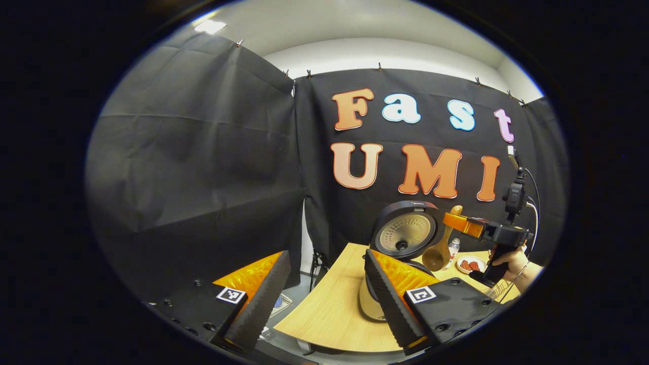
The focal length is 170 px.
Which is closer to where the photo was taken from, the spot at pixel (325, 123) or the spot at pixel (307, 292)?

the spot at pixel (325, 123)

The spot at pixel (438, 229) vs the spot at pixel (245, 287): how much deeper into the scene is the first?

about 0.319 meters

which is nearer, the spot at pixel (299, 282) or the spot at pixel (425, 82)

the spot at pixel (425, 82)

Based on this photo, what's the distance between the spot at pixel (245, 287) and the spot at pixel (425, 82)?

about 1.234 meters

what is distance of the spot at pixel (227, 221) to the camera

about 0.559 meters

